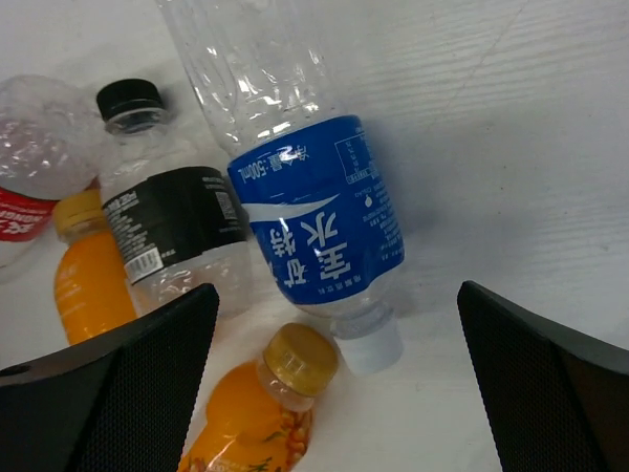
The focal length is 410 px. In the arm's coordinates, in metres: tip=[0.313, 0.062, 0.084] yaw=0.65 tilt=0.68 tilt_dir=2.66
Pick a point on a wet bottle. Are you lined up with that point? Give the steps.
Wet bottle: pixel (178, 232)
Going straight down, the gripper lands at: (353, 266)
Error right in the image ~ -0.085 m
Error up in the image ~ 0.006 m
Image right, in the arm's axes = (cos(yaw), sin(yaw)) = (cos(0.65), sin(0.65)) = (0.796, 0.605)
Image up, in the arm's axes = (-sin(yaw), cos(yaw)) = (-0.605, 0.796)
Move = error right * image right + error up * image up = -0.085 * (0.796, 0.605) + 0.006 * (-0.605, 0.796) = (-0.071, -0.047) m
Goal = tip + move = (0.313, 0.062) + (-0.071, -0.047) = (0.242, 0.015) m
Length of the move = sqrt((-0.071)**2 + (-0.047)**2) = 0.085 m
Lined up (within 0.02 m)? 0.085 >= 0.02, so no
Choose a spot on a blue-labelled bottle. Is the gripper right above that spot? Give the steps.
Blue-labelled bottle: pixel (306, 178)
Going straight down, the gripper lands at: (353, 266)
Error right in the image ~ -0.018 m
Error up in the image ~ 0.034 m
Image right, in the arm's axes = (cos(yaw), sin(yaw)) = (cos(0.65), sin(0.65)) = (0.796, 0.605)
Image up, in the arm's axes = (-sin(yaw), cos(yaw)) = (-0.605, 0.796)
Move = error right * image right + error up * image up = -0.018 * (0.796, 0.605) + 0.034 * (-0.605, 0.796) = (-0.035, 0.016) m
Goal = tip + move = (0.313, 0.062) + (-0.035, 0.016) = (0.278, 0.078) m
Length of the move = sqrt((-0.035)**2 + 0.016**2) = 0.038 m
Lined up (within 0.02 m)? 0.038 >= 0.02, so no
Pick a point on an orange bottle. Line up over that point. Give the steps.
Orange bottle: pixel (255, 435)
Going straight down, the gripper lands at: (353, 266)
Error right in the image ~ -0.053 m
Error up in the image ~ -0.101 m
Image right, in the arm's axes = (cos(yaw), sin(yaw)) = (cos(0.65), sin(0.65)) = (0.796, 0.605)
Image up, in the arm's axes = (-sin(yaw), cos(yaw)) = (-0.605, 0.796)
Move = error right * image right + error up * image up = -0.053 * (0.796, 0.605) + (-0.101) * (-0.605, 0.796) = (0.019, -0.112) m
Goal = tip + move = (0.313, 0.062) + (0.019, -0.112) = (0.332, -0.050) m
Length of the move = sqrt(0.019**2 + (-0.112)**2) = 0.114 m
Already lined up (within 0.02 m)? 0.114 >= 0.02, so no
